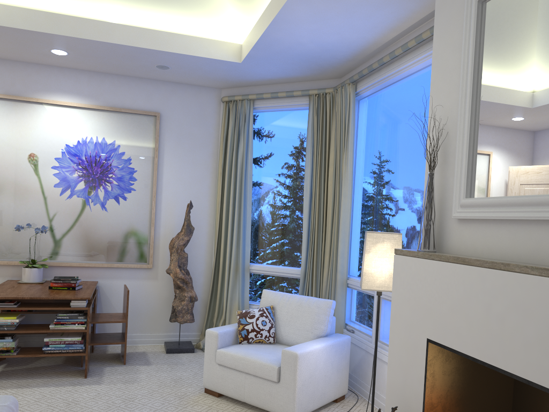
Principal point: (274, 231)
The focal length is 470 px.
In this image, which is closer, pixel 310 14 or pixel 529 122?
pixel 529 122

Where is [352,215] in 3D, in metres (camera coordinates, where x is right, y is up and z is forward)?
(0.65, 0.13, 3.94)

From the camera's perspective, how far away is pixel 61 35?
11.3 ft

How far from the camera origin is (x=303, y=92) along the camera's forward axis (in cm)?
417

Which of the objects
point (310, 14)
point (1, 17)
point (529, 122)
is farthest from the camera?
point (1, 17)

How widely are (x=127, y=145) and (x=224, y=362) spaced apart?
2.30 meters

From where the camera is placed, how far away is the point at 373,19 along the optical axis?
2910mm

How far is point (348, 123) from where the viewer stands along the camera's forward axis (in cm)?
380

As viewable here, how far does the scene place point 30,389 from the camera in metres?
3.24

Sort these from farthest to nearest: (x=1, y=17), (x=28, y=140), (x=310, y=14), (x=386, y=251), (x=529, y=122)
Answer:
1. (x=28, y=140)
2. (x=1, y=17)
3. (x=310, y=14)
4. (x=386, y=251)
5. (x=529, y=122)

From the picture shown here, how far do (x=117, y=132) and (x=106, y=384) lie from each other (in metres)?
2.24

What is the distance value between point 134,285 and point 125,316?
603 mm

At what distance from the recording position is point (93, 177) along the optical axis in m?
4.32

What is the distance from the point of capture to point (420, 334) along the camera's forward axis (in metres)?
2.02

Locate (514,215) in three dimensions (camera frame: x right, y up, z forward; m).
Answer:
(0.83, 0.06, 1.64)

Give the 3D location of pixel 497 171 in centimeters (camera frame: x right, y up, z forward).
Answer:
(83, 22, 176)

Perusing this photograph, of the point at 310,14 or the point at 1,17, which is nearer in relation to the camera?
the point at 310,14

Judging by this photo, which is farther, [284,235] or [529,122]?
[284,235]

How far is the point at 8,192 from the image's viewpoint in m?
4.12

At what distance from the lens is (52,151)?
4209mm

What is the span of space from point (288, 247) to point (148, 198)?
1392mm

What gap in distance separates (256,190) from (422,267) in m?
2.71

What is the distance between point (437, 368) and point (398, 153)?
1.74 m
